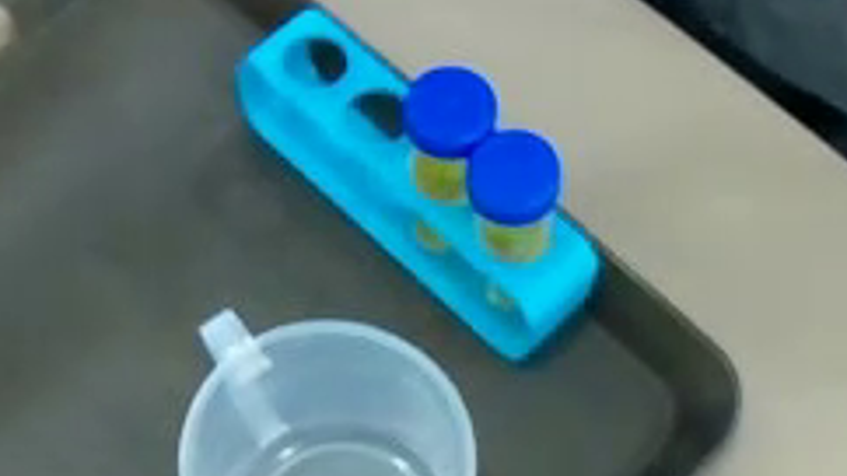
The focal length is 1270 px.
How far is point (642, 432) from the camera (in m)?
0.526
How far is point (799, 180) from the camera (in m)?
0.573
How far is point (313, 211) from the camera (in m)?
0.559
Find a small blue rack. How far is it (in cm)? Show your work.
Position in the image: (320, 96)
Edge pixels: (265, 42), (568, 317)
Size in pixels = sqrt((568 - 265)**2 + (317 - 42)**2) = 409 px
Physical size ~ 17.3 cm
Depth = focal length * physical size / size in pixels = 1270 * 17.3 / 409 = 53.7 cm
